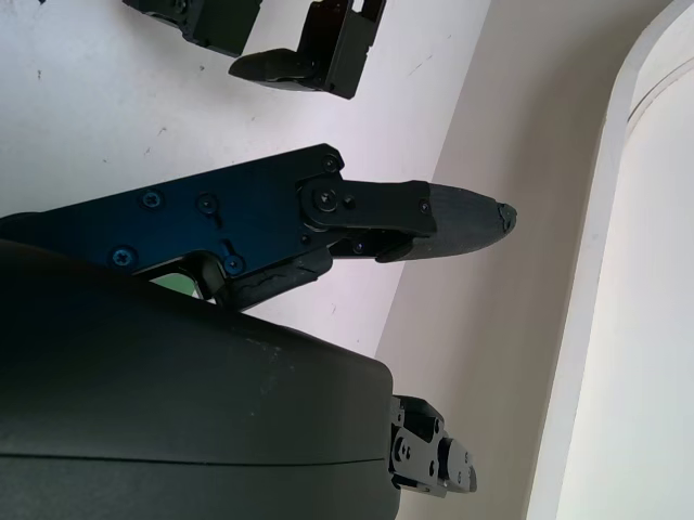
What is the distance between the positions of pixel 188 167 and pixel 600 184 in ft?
1.447

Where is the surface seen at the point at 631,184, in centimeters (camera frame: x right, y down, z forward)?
(40.5, -11.3, 62.0)

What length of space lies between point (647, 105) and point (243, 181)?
2.559 feet

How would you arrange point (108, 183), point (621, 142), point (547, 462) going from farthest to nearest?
point (621, 142)
point (547, 462)
point (108, 183)

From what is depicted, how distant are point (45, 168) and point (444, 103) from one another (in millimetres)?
535

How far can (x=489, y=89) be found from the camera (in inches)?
25.69

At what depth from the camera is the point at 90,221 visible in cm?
6.9

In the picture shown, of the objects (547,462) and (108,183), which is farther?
(547,462)

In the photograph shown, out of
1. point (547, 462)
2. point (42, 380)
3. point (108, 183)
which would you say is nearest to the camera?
point (42, 380)

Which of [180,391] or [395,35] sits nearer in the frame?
[180,391]

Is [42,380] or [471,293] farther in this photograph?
[471,293]

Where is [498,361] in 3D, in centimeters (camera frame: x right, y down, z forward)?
(16.4, 11.5, 49.1)

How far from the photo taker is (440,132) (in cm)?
61.9

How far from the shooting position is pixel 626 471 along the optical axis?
0.507 m

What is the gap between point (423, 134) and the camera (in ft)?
1.852

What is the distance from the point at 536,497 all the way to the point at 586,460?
18.7cm

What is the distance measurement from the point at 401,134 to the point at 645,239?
1.261ft

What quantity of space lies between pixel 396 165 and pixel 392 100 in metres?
0.073

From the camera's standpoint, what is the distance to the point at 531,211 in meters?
0.561

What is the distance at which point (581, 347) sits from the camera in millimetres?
417

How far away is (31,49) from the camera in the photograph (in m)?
0.170

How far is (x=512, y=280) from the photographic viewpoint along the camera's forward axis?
52.7 centimetres

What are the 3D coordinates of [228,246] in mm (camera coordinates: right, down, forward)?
(-24, -3, 80)
